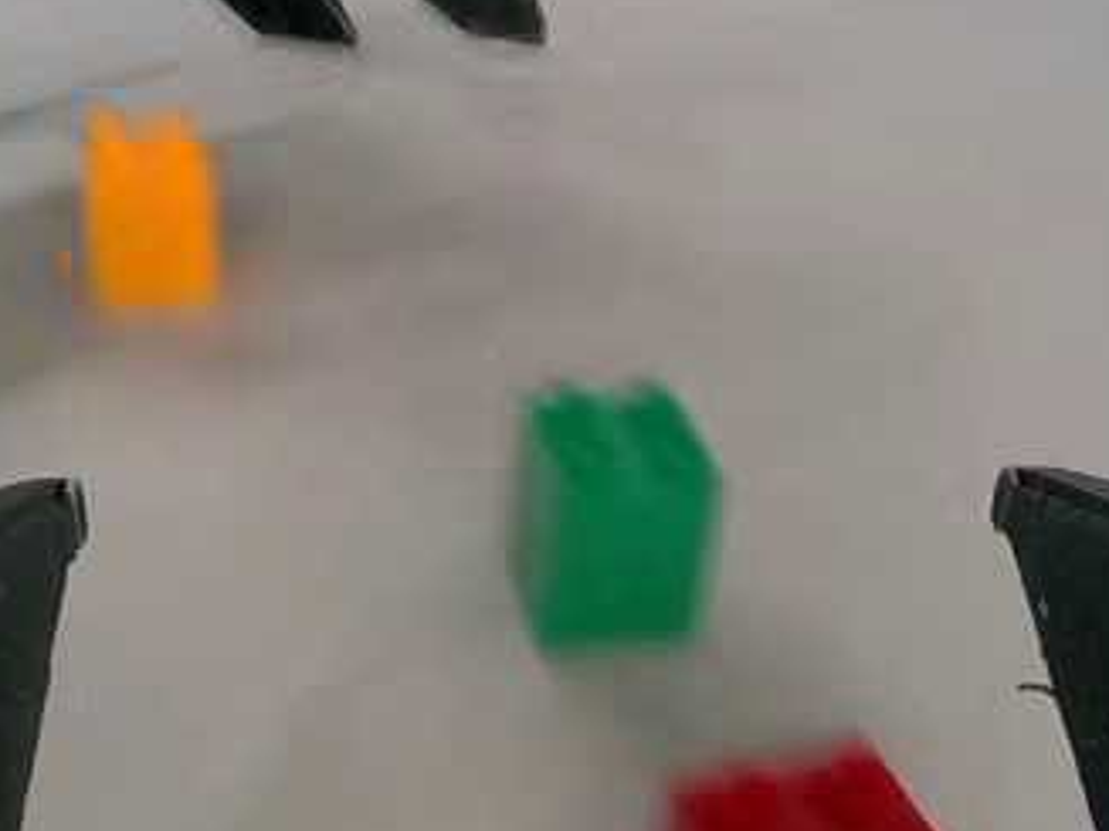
Q: Width of the green cube at (615, 510) please.
A: 3.7 centimetres.
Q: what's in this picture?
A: A blurry view of orange, green and red blocks on a pale grey surface, with dark gripper parts at the edges.
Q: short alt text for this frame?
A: Colored blocks between dark gripper fingers
Q: closest to cam between the green cube at (615, 510) and the orange-yellow cube at (150, 211)?
A: The green cube.
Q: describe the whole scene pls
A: Three blurry blocks sit on a plain light grey surface: an orange one at upper left, a green one near the middle, and a red one cut off at the bottom. Dark gripper fingers show at the left and right edges, and two more dark pieces poke in at the top.
